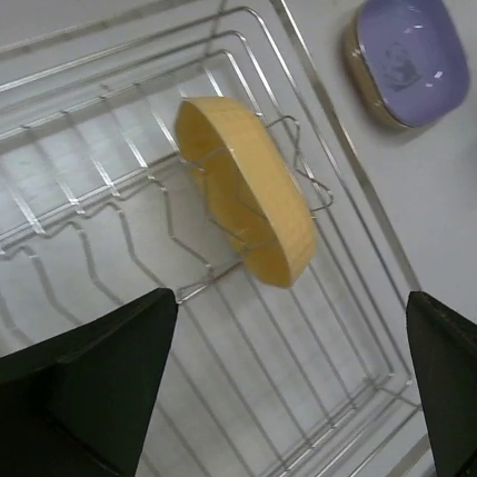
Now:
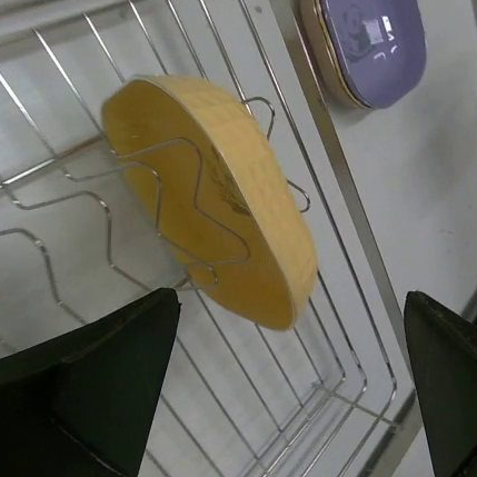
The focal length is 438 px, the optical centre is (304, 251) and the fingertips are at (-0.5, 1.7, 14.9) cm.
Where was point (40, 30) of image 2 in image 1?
[141, 83]
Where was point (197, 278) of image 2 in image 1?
[247, 260]
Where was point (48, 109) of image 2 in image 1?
[145, 137]
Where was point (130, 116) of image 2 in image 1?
[191, 133]
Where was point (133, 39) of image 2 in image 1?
[205, 86]
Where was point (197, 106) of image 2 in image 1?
[220, 121]
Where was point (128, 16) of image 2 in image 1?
[202, 69]
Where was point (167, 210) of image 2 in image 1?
[220, 205]
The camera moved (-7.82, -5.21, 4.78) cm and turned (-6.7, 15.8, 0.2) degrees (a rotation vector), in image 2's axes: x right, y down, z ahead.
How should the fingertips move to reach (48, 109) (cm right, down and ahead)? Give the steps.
In image 1: (145, 137)
Lens distortion: small
With the camera's turn undone = (145, 137) rotated by (6.7, -15.8, -0.2) degrees = (-23, 57)
Disparity in x = -23 - 48 = -71 px
Pixels from centre = -23 - 304 = -327 px
Depth = (focal length * move right - pixels from centre * move ahead) / disparity = (438 * (-7.82) - (-327) * 4.78) / (-71) = (-3425.16 - (-1563.06)) / (-71) = -1862.1 / (-71) = 26.2 cm
Right of the camera ~ -15.5 cm
Down from the camera ~ -8.6 cm
Offset = (right, down, depth) - fingertips = (-15.5, -8.6, 26.2) - (-0.5, 1.7, 14.9) = (-15.0, -10.3, 11.3) cm
Between the fingers? no
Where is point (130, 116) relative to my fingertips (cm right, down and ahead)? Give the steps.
In image 1: (191, 133)
Lens distortion: small
With the camera's turn undone = (191, 133) rotated by (6.7, -15.8, -0.2) degrees = (39, 58)
Disparity in x = 39 - 130 = -91 px
Pixels from centre = 39 - 304 = -265 px
Depth = (focal length * move right - pixels from centre * move ahead) / disparity = (438 * (-7.82) - (-265) * 4.78) / (-91) = (-3425.16 - (-1266.7)) / (-91) = -2158.46 / (-91) = 23.7 cm
Right of the camera = (x - centre x) * depth / focal length = (130 - 304) * 23.7 / 438 = -9.4 cm
Down from the camera = (y - centre y) * depth / focal length = (116 - 251) * 23.7 / 438 = -7.3 cm
Offset = (right, down, depth) - fingertips = (-9.4, -7.3, 23.7) - (-0.5, 1.7, 14.9) = (-8.9, -9.0, 8.8) cm
Between the fingers? no
